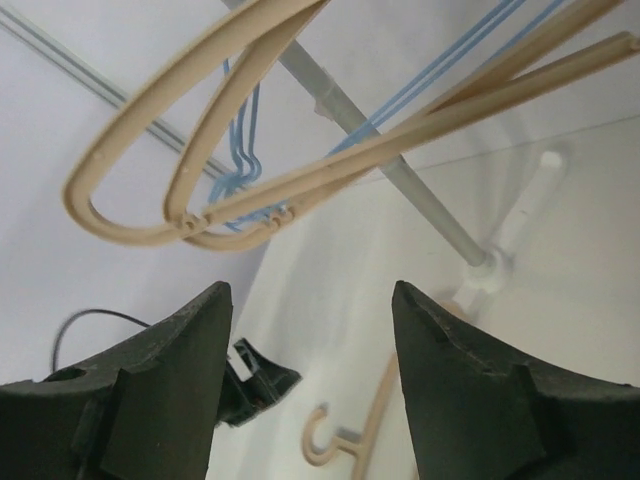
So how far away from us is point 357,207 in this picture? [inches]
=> about 33.1 inches
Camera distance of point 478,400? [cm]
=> about 7.3 centimetres
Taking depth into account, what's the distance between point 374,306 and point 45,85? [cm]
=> about 71.2 centimetres
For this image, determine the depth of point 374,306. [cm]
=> about 67.9 centimetres
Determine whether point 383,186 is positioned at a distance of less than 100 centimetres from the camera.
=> yep
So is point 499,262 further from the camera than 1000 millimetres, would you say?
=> nope
